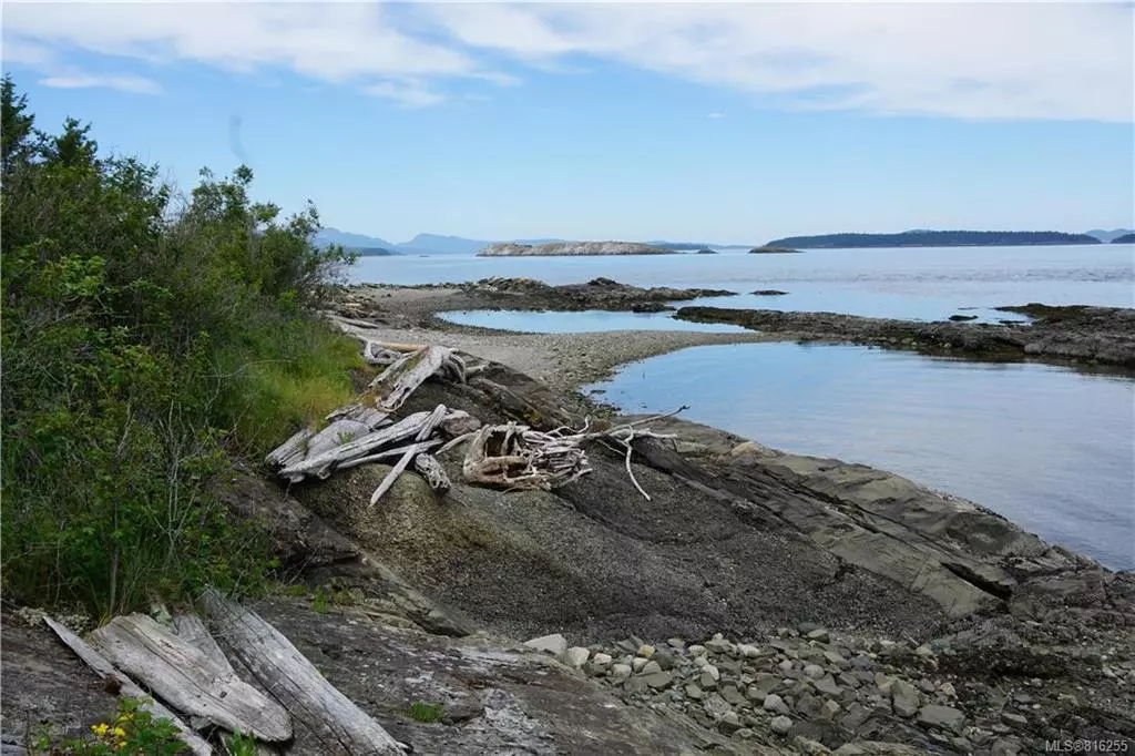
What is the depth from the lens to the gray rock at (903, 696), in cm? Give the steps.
Edge pixels: (903, 680), (903, 717)
Actual span parallel to the image plane: about 34.6 cm
Span in the image = 717 - 680 = 37 px
Focal length: about 900 px
Depth = focal length * actual span / span in the image = 900 * 34.6 / 37 = 841.6 cm
